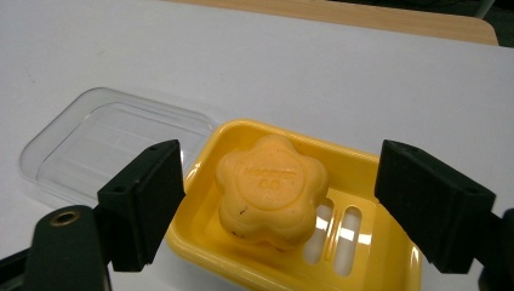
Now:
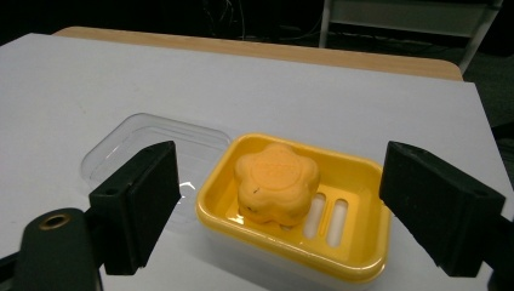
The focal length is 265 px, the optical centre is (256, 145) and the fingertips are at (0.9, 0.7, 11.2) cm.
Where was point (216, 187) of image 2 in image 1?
[193, 194]
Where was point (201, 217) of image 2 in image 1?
[171, 244]
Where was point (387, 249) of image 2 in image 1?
[420, 286]
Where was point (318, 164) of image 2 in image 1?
[326, 168]
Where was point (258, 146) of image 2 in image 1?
[248, 138]
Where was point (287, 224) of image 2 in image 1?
[285, 248]
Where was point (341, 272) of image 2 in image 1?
out of view
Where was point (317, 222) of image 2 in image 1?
[321, 240]
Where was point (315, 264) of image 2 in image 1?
out of view
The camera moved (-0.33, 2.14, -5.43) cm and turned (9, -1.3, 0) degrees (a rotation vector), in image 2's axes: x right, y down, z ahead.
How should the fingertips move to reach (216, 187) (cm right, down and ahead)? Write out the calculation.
In image 1: (193, 194)
Lens distortion: small
Without the rotation = (193, 194) rotated by (-9, 1.3, 0) degrees = (197, 238)
Parallax in y = 238 - 187 = 51 px
Pixels from centre = 238 - 145 = 93 px
Depth = (focal length * move down - pixels from centre * move ahead) / parallax = (265 * 2.14 - 93 * (-5.43)) / 51 = (567.1 - (-504.99)) / 51 = 1072.09 / 51 = 21.0 cm
Right of the camera = (x - centre x) * depth / focal length = (216 - 256) * 21.0 / 265 = -3.2 cm
Down from the camera = (y - centre y) * depth / focal length = (187 - 145) * 21.0 / 265 = 3.3 cm
From the fingertips = (right, down, depth) - fingertips = (-3.2, 3.3, 21.0) - (0.9, 0.7, 11.2) = (-4.1, 2.6, 9.8) cm
Would closing now pinch that exact spot? no
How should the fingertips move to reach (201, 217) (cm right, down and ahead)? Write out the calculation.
In image 1: (171, 244)
Lens distortion: small
Without the rotation = (171, 244) rotated by (-9, 1.3, 0) degrees = (171, 294)
Parallax in y = 294 - 217 = 77 px
Pixels from centre = 294 - 145 = 149 px
Depth = (focal length * move down - pixels from centre * move ahead) / parallax = (265 * 2.14 - 149 * (-5.43)) / 77 = (567.1 - (-809.07)) / 77 = 1376.17 / 77 = 17.9 cm
Right of the camera = (x - centre x) * depth / focal length = (201 - 256) * 17.9 / 265 = -3.7 cm
Down from the camera = (y - centre y) * depth / focal length = (217 - 145) * 17.9 / 265 = 4.9 cm
From the fingertips = (right, down, depth) - fingertips = (-3.7, 4.9, 17.9) - (0.9, 0.7, 11.2) = (-4.6, 4.2, 6.7) cm
Would closing now pinch that exact spot? no
